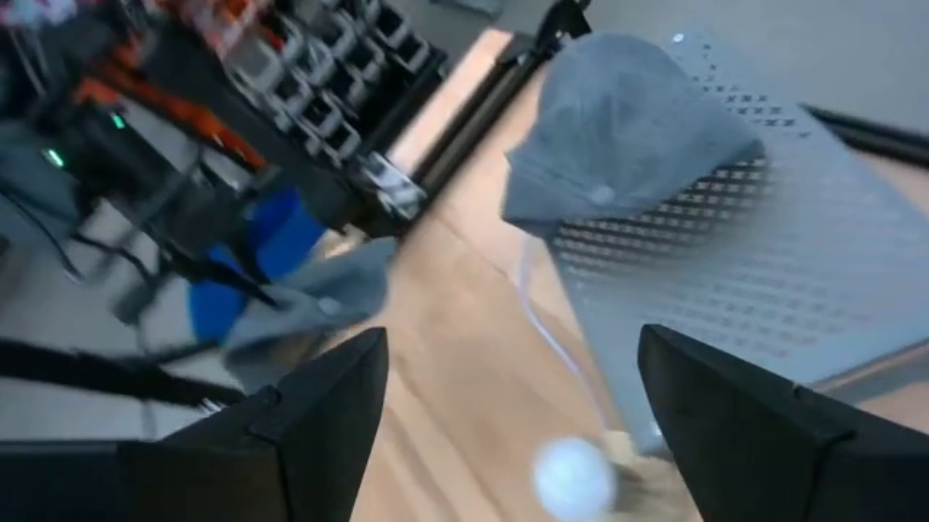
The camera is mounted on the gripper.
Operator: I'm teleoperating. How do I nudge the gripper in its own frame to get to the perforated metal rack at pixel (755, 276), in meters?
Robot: right: 0.184 / down: 0.061 / forward: 0.195
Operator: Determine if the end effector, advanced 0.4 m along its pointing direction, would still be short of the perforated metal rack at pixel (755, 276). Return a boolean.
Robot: false
